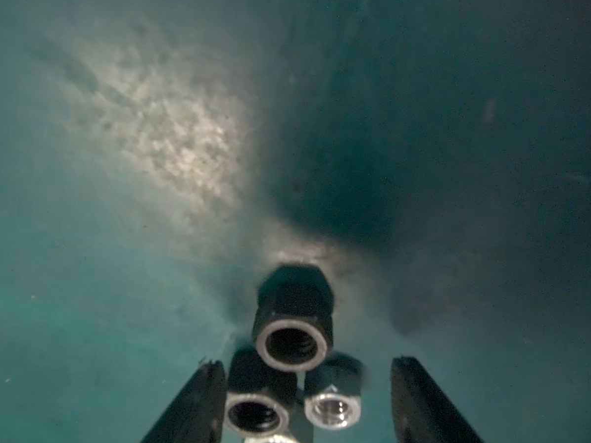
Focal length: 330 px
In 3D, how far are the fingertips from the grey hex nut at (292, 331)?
17 millimetres
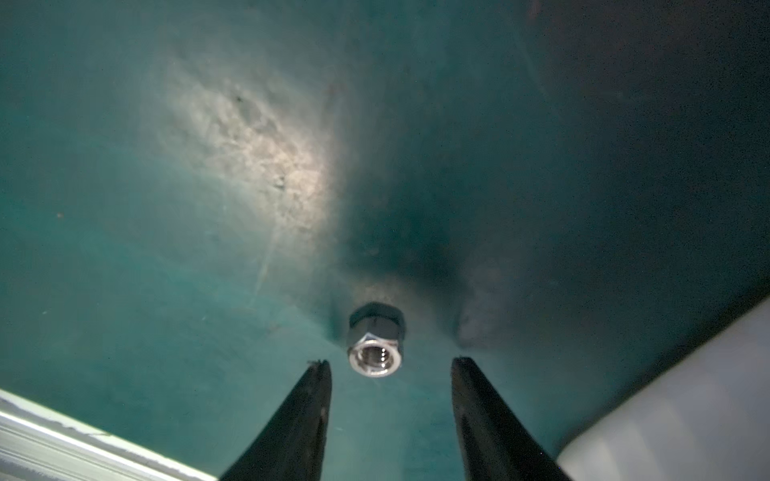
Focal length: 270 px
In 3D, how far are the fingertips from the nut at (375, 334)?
20 millimetres
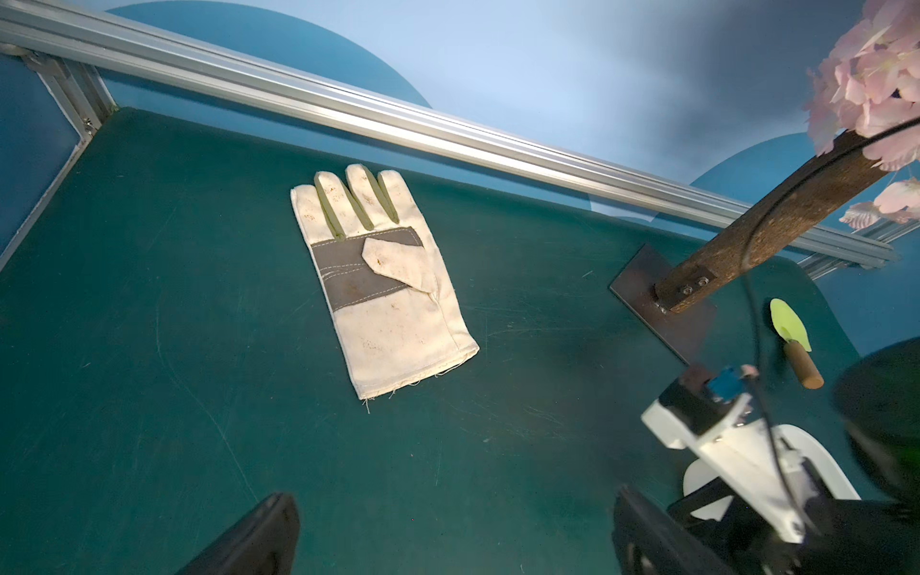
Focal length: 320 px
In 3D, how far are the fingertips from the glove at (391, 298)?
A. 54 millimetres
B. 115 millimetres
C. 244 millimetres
C
